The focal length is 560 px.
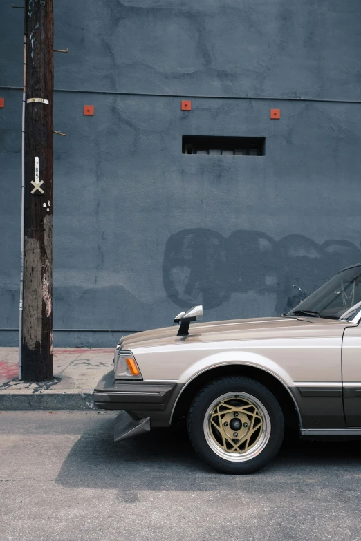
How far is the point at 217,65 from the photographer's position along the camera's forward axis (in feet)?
34.0

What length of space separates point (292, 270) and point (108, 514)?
24.3 feet

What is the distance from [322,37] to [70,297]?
6749mm

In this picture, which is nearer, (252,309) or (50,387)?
(50,387)

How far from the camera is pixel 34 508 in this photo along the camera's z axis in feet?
11.5

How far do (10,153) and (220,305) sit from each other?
4.73m

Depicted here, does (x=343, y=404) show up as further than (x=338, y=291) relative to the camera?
No

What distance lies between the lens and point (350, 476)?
413 centimetres

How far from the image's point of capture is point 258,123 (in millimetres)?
10414

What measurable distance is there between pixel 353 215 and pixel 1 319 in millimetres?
6713

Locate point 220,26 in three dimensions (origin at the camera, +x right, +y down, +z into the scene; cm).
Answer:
(74, -455, 1041)

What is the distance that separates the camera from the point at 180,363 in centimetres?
420

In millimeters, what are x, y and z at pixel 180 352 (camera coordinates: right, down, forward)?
(3, 622, 4219)

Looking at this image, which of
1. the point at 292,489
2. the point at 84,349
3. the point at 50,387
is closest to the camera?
the point at 292,489

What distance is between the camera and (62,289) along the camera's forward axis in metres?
10.1

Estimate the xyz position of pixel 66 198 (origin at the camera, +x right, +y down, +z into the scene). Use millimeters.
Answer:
(-2091, -1314, 10195)

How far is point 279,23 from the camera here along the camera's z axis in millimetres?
10461

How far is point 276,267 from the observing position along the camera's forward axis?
10.2 metres

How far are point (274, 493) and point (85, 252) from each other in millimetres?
7070

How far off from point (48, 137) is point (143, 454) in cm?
436

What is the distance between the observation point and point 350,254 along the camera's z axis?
10.3 m

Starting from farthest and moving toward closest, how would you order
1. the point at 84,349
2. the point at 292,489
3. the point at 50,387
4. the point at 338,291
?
the point at 84,349 → the point at 50,387 → the point at 338,291 → the point at 292,489

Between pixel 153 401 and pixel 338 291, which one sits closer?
pixel 153 401
